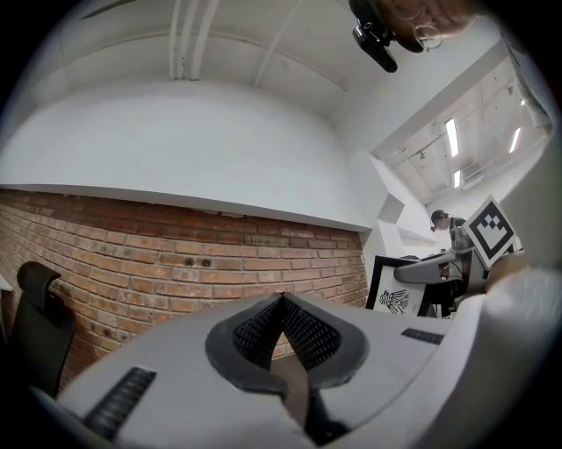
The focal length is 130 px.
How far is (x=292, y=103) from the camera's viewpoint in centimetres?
132.3

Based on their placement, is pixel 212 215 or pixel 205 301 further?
pixel 212 215

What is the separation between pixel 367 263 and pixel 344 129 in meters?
1.550

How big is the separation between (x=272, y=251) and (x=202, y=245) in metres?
0.330

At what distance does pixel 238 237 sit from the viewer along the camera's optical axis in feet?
1.991

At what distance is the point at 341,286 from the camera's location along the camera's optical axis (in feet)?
2.453

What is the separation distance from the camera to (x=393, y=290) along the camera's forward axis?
17.7cm

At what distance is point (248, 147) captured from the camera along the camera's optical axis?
66.5 cm

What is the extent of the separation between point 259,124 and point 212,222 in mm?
766

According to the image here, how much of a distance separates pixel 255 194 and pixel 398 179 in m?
3.074

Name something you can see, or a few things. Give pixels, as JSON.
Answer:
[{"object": "white ceiling", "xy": [261, 52]}]

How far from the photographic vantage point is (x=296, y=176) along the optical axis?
2.404 feet

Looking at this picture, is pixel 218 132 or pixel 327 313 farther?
pixel 218 132

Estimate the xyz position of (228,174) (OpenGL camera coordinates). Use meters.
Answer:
(-0.235, 0.223, -0.550)

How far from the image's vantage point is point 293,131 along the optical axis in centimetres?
96.4

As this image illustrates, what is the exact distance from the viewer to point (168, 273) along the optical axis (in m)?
0.419

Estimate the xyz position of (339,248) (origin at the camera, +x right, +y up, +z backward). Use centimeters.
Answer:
(40.1, -16.7, -86.1)
